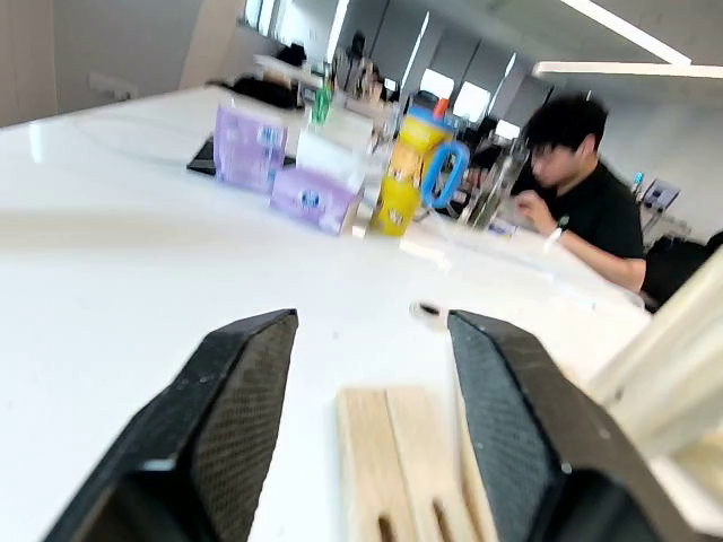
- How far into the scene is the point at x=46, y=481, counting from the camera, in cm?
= 16.1
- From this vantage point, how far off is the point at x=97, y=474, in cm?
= 4.9
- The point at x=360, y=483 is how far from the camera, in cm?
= 20.0
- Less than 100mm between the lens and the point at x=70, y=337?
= No
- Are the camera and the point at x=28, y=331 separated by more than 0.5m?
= No
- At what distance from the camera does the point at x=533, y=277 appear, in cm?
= 68.5
